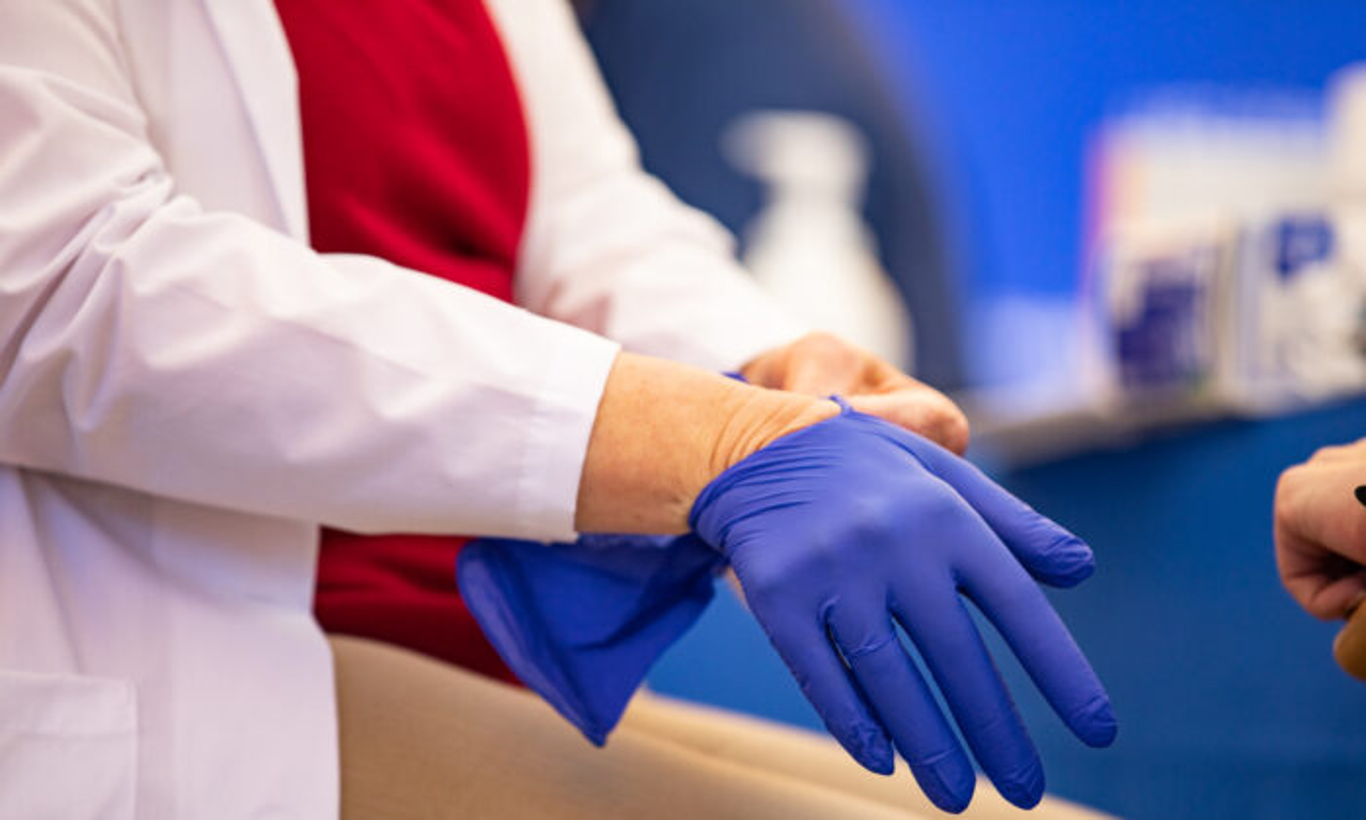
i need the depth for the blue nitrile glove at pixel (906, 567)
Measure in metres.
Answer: Around 0.747m.
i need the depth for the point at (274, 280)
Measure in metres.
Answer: Around 0.792m.
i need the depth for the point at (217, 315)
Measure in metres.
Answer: Around 0.780m.
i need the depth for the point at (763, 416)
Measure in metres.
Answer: Around 0.792m.
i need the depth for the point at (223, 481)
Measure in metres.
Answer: Around 0.793m.
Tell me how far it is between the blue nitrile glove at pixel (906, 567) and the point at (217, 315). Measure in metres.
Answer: Roughly 0.291m.
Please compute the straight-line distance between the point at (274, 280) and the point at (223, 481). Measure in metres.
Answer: It's about 0.084m.
